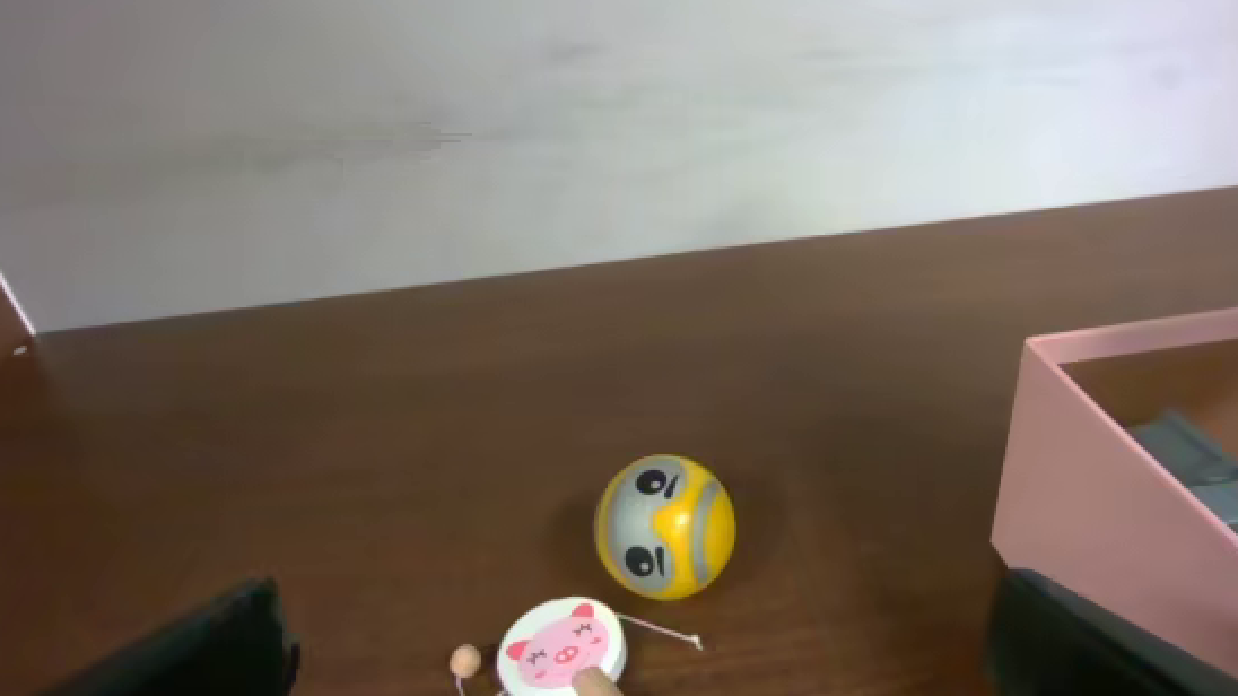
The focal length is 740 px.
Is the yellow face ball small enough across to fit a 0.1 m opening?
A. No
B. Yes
B
